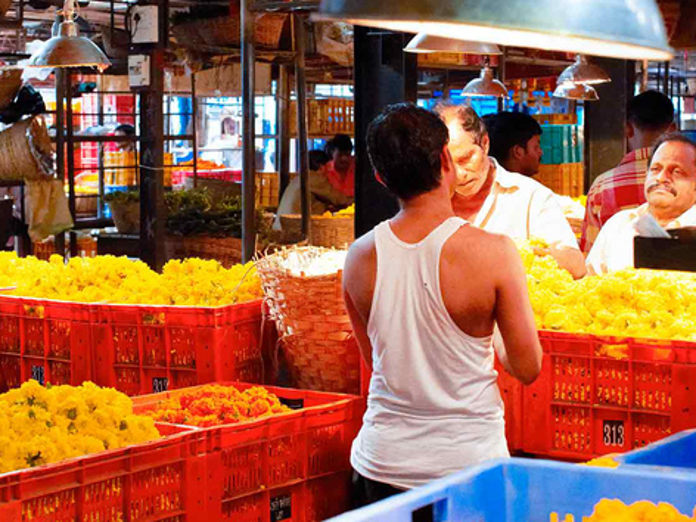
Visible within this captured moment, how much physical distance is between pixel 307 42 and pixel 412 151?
25.4 feet

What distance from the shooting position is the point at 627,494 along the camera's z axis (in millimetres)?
3028

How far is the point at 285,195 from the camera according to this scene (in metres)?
12.0

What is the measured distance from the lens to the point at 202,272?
6228 mm

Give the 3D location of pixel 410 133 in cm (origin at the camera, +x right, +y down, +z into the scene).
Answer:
(18, -36, 372)

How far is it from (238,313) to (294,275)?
49 cm

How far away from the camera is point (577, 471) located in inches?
120

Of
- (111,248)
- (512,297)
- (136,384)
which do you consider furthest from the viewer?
(111,248)

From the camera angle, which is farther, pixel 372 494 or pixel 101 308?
pixel 101 308

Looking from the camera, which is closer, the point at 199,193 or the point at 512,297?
the point at 512,297

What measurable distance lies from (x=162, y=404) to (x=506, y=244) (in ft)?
6.20

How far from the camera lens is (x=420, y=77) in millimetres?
13871

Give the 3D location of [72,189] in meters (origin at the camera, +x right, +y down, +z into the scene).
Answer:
(-2.39, -0.62, 11.18)

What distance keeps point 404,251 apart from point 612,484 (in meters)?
1.04

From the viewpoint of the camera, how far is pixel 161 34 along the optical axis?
10050 mm

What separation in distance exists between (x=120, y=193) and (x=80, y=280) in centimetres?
551

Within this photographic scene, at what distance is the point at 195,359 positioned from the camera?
18.6ft

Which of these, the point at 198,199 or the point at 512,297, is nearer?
the point at 512,297

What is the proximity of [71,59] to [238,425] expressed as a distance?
3.25 metres

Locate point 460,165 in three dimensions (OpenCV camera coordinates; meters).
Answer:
(0.51, -0.43, 5.86)

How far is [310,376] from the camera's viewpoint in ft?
18.2

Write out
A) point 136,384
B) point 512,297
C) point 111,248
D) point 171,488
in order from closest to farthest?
point 512,297, point 171,488, point 136,384, point 111,248

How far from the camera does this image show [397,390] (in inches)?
154
